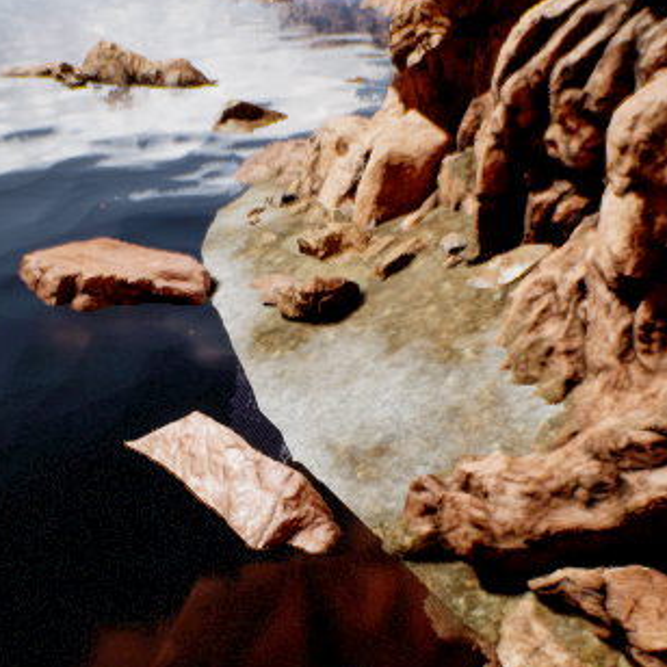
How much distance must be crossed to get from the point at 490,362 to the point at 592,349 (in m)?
1.83

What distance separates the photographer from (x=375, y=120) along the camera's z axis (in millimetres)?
21617

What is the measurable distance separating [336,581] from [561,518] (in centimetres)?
292

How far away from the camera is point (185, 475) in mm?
10669

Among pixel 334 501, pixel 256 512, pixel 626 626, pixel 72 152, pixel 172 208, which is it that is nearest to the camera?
pixel 626 626

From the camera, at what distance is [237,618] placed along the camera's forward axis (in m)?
8.29

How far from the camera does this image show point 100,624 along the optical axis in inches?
316

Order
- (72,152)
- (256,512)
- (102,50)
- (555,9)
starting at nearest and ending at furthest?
(256,512) → (555,9) → (72,152) → (102,50)

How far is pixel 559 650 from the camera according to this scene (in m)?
7.88

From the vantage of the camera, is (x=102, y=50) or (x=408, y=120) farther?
(x=102, y=50)

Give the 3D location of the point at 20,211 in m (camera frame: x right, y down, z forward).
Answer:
(-10.60, -4.04, 22.77)

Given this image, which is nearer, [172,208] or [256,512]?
[256,512]

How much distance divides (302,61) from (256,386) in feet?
170

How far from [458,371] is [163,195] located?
16.4 m

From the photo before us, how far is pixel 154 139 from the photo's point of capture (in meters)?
32.7

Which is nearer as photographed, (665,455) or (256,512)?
(665,455)

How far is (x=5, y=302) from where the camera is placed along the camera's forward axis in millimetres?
16307

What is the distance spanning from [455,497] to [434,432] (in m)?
2.04

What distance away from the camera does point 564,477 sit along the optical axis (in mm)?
8501

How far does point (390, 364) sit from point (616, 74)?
5.46 metres

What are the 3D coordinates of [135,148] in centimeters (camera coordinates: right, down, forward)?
(-901, -813, 3116)

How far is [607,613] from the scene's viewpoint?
7.66 m

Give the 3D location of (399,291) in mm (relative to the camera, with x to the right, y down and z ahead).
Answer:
(1214, -751, 14079)
